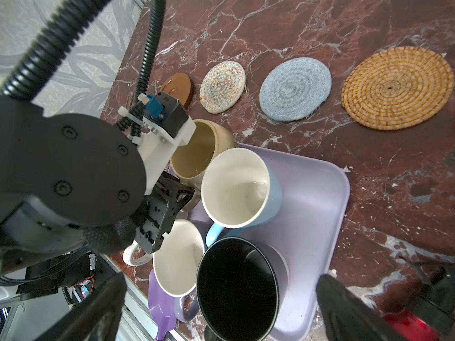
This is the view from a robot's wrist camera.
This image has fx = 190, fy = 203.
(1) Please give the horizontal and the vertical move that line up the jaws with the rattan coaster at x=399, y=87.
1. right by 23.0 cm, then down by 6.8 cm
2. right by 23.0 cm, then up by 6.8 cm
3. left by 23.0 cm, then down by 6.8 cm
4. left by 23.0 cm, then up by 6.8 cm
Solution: 2
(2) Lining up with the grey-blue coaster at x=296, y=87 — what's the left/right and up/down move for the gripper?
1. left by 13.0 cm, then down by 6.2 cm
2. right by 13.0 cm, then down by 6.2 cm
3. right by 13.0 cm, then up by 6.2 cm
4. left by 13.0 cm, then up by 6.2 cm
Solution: 3
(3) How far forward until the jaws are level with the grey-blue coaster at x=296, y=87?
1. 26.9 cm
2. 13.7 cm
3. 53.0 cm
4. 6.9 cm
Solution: 1
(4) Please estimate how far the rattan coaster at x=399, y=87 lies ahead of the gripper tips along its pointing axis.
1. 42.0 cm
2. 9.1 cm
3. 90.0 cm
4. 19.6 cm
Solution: 4
